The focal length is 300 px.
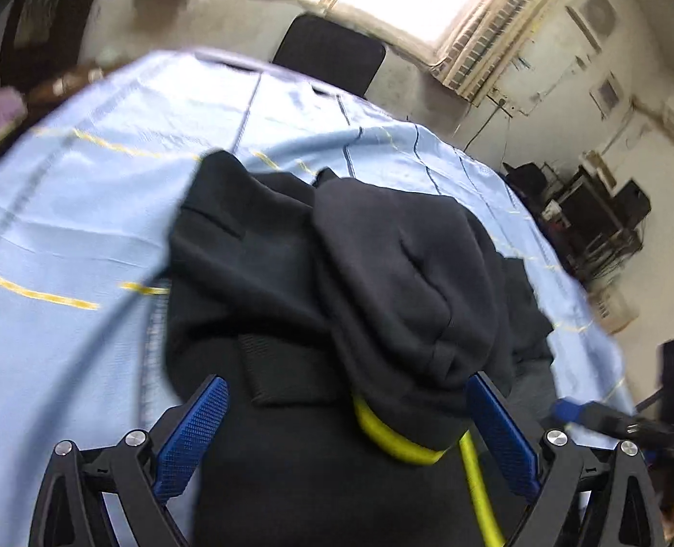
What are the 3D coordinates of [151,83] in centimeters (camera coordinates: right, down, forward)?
(-24.5, -25.5, 27.4)

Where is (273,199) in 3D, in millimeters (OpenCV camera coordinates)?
(-41, -48, 184)

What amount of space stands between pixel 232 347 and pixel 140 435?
0.277 feet

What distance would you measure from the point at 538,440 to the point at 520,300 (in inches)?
10.90

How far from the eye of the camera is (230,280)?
0.138 m

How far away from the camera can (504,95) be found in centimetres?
114.4

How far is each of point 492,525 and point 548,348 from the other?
21.8 cm

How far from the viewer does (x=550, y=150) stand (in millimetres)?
1319

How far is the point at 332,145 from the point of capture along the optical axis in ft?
1.130

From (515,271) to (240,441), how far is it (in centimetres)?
34.2

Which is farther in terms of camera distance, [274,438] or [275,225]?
[275,225]

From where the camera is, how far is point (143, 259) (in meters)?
0.151

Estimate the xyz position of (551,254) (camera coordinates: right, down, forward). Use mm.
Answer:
(493, -53, 556)

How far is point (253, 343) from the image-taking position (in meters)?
0.148

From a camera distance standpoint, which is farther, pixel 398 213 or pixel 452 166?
pixel 452 166

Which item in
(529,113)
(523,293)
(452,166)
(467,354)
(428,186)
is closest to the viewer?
(467,354)

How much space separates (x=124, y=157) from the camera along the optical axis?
19.1 cm

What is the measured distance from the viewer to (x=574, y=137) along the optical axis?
1.214 m

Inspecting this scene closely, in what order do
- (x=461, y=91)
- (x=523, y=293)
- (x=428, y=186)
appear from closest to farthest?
(x=523, y=293) → (x=428, y=186) → (x=461, y=91)

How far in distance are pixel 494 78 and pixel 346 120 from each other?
1056mm

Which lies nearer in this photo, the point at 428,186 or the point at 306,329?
the point at 306,329

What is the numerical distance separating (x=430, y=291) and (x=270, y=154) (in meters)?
0.207

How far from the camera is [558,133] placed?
4.039 feet
